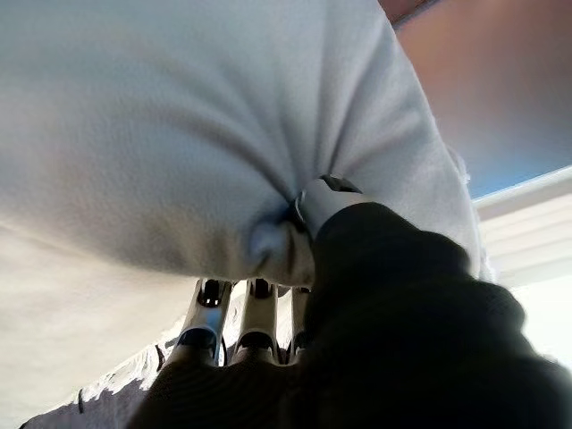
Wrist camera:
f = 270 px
### Along the viewing direction, how far away is the surface at (350, 144)? A rough figure will do.
11 centimeters

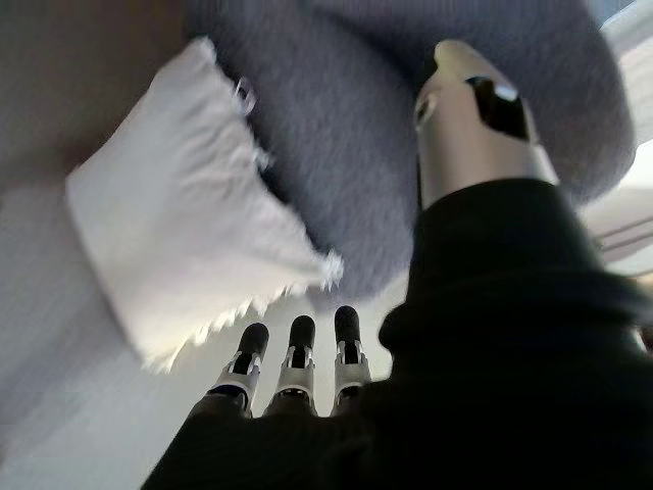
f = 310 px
### Along the viewing direction, how far away is the surface at (327, 344)? A rough figure will do.
81 centimeters

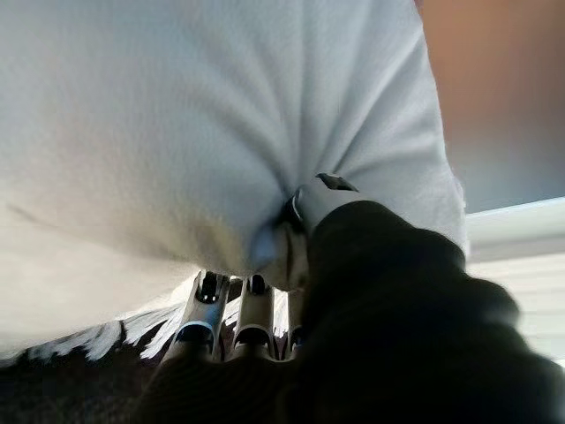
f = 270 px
### Along the viewing direction, how far away is the surface at (263, 265)? A rough figure will do.
9 centimeters

